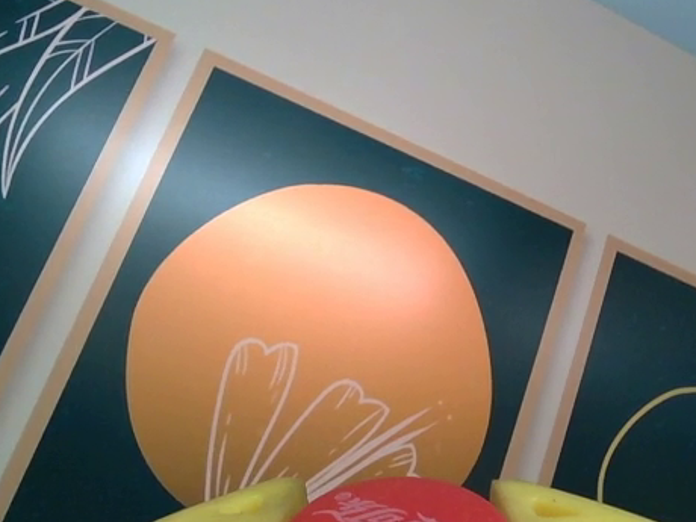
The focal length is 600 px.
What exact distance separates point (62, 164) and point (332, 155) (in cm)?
18.4

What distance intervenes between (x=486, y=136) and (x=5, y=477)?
16.29 inches

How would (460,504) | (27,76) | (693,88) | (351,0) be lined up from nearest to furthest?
1. (460,504)
2. (27,76)
3. (351,0)
4. (693,88)

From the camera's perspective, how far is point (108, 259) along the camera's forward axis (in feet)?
1.345

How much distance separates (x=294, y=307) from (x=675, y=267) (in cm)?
32.7

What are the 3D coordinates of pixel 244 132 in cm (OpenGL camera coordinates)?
(-7.4, 9.3, -44.3)

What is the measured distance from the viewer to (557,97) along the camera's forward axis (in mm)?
500

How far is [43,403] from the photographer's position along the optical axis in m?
0.387

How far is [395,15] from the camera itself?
0.484 m

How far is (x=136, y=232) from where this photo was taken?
417mm

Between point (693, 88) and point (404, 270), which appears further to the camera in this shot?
point (693, 88)

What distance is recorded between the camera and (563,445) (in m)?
0.448

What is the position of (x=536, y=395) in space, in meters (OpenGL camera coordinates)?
(0.146, -0.104, -0.451)

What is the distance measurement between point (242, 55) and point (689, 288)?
41.2 cm

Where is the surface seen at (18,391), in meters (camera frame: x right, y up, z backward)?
(-0.208, -0.083, -0.386)

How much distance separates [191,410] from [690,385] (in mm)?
400

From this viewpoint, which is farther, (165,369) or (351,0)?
(351,0)

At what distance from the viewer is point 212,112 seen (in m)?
0.441

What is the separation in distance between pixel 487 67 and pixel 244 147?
211 millimetres

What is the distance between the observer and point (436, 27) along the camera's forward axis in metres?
0.490

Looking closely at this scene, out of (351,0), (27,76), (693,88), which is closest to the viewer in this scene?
(27,76)

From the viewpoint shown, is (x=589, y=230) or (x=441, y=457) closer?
(x=441, y=457)

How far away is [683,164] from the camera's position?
0.515 metres
